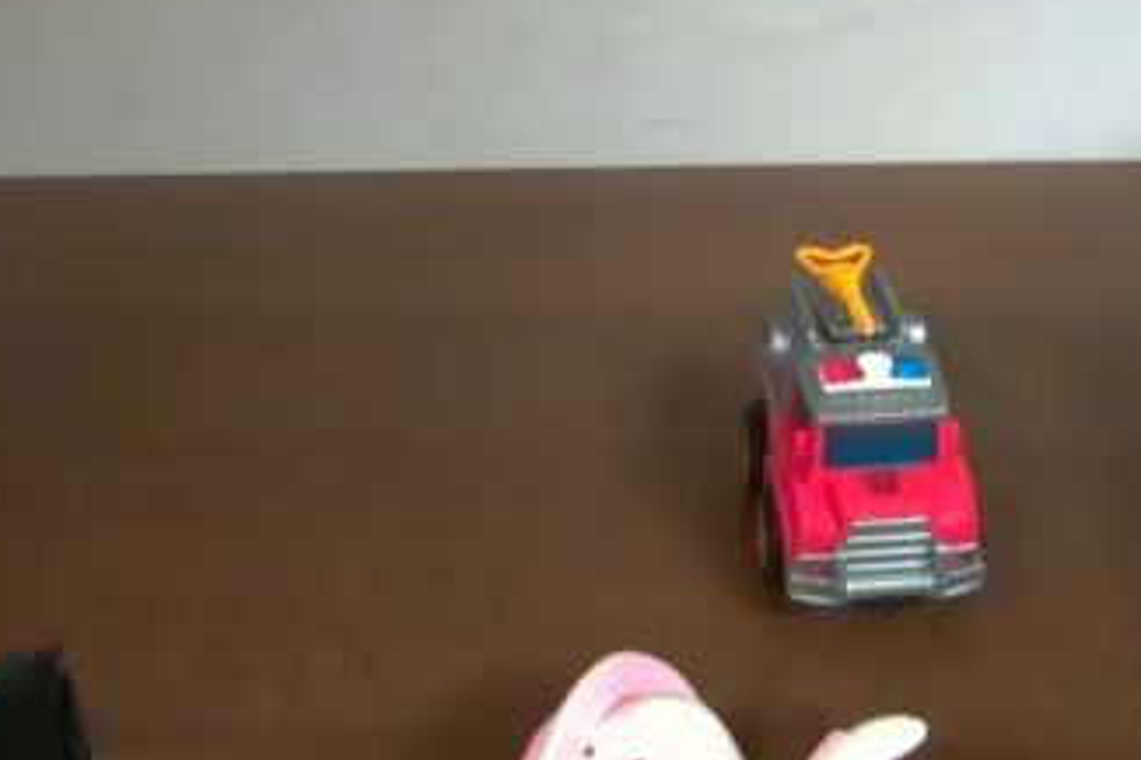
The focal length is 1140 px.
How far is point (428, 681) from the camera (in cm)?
32.2
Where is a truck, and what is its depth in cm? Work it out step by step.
Position in the image: (859, 478)
Endpoints: (843, 250), (872, 599)
Span in pixels = √((872 - 843)² + (599 - 250)²) = 350 px
Real span ≈ 11.0 cm
Depth = focal length · real span / span in pixels = 1140 · 11.0 / 350 = 35.8 cm
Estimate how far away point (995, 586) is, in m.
0.342
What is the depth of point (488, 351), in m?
0.476
